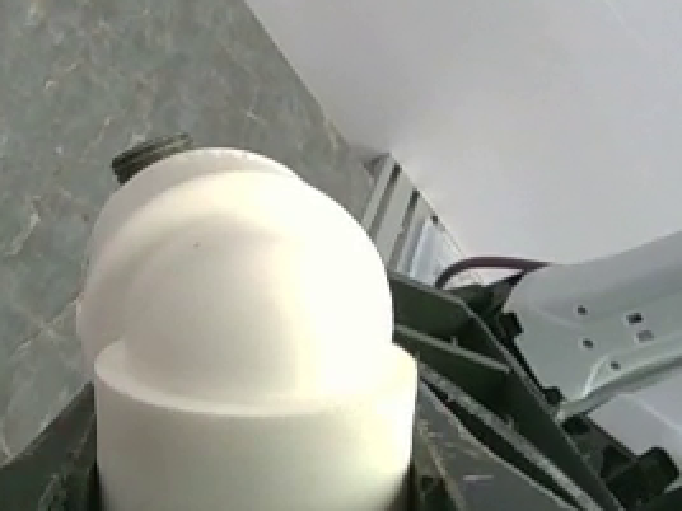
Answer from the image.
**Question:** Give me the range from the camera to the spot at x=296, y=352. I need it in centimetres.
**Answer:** 10.3 centimetres

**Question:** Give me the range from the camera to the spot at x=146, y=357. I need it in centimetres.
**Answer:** 10.4 centimetres

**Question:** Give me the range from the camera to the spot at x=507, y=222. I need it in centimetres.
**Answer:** 90.3 centimetres

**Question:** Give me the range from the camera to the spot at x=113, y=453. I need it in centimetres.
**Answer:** 10.4 centimetres

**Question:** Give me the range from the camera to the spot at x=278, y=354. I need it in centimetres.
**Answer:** 10.2 centimetres

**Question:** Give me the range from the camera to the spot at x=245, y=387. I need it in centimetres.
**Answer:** 10.2 centimetres

